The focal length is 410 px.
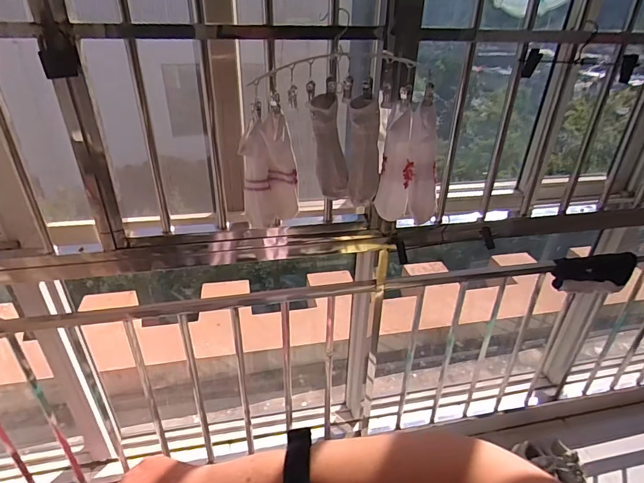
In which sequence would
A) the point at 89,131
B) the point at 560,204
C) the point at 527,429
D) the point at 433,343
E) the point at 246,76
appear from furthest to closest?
the point at 433,343 > the point at 527,429 > the point at 560,204 > the point at 246,76 > the point at 89,131

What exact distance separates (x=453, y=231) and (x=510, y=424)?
889mm

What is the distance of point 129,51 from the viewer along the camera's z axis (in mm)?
724

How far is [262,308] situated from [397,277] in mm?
851

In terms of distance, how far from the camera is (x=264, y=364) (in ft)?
6.261

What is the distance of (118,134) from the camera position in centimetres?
80.0

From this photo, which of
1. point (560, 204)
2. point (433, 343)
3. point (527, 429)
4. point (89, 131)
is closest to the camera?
point (89, 131)

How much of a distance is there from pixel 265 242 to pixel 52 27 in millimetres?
1307

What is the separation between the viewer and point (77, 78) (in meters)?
0.727

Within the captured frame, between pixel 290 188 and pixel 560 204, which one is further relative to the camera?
pixel 560 204

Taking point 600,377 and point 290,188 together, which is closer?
point 290,188

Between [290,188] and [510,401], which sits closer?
[290,188]

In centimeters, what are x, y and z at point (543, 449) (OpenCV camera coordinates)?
(81.5, 76.4, 148.9)

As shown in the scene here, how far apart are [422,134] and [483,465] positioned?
58.6cm

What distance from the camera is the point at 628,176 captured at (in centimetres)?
118.9

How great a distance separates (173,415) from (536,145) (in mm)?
1666

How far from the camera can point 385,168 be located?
840mm

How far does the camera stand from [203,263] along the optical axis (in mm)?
2423

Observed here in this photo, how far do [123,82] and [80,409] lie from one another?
3.535ft

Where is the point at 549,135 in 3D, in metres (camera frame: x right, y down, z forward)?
(0.546, -0.255, 0.963)

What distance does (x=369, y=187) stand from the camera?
84.8cm

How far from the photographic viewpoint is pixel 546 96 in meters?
0.988

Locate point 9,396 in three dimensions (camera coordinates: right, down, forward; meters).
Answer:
(-1.311, 0.649, 1.721)
